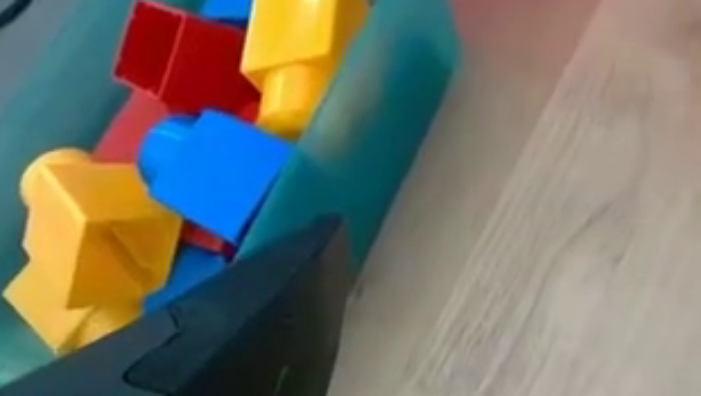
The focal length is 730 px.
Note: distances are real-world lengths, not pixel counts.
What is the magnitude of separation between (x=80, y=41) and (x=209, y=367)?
0.785ft

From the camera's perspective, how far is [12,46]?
6.321 feet

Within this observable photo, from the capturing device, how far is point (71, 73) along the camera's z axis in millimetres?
282

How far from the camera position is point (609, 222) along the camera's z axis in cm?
22.6

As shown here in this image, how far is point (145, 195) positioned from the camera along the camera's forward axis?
243 millimetres

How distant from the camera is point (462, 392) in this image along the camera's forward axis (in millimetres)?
226

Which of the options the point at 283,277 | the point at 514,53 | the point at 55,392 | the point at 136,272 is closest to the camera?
the point at 55,392

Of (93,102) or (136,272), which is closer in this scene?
(136,272)

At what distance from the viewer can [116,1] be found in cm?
28.6

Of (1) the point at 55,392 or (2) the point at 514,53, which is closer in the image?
(1) the point at 55,392

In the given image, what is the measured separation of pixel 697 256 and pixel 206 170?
0.483 ft

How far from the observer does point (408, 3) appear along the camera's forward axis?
23.2 centimetres

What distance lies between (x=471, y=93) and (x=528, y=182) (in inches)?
1.77

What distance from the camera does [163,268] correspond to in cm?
25.0

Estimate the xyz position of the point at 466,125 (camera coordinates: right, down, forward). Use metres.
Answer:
(0.043, -0.027, 0.266)

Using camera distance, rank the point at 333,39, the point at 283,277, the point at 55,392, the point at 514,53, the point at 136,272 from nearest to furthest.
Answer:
the point at 55,392 → the point at 283,277 → the point at 333,39 → the point at 136,272 → the point at 514,53

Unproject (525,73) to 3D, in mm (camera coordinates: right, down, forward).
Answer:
(65, -46, 263)

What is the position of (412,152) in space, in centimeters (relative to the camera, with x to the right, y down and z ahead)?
(2.3, -1.7, 26.6)

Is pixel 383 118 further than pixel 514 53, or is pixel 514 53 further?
pixel 514 53

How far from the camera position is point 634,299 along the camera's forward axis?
0.213 m

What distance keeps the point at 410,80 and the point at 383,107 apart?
0.061 feet

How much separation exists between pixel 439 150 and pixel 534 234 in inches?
1.97
